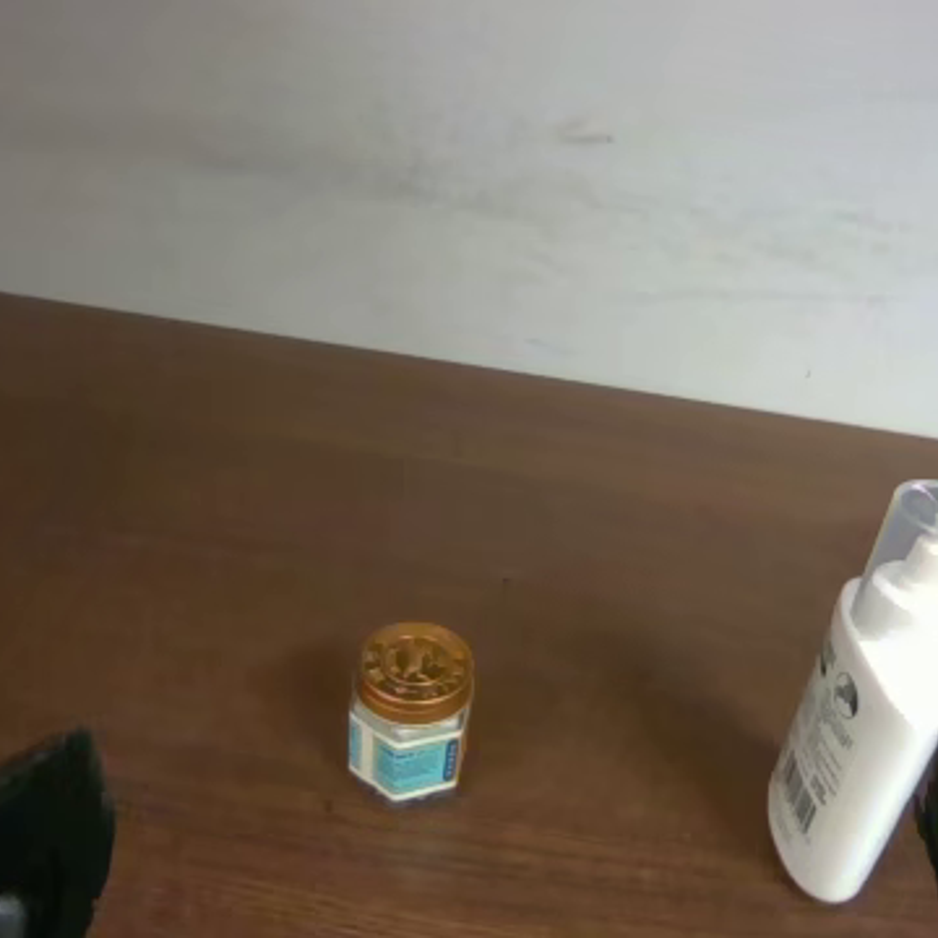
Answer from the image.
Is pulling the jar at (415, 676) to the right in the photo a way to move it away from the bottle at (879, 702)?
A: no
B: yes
A

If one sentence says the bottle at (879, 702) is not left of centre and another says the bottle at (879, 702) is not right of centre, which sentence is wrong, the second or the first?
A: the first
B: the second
B

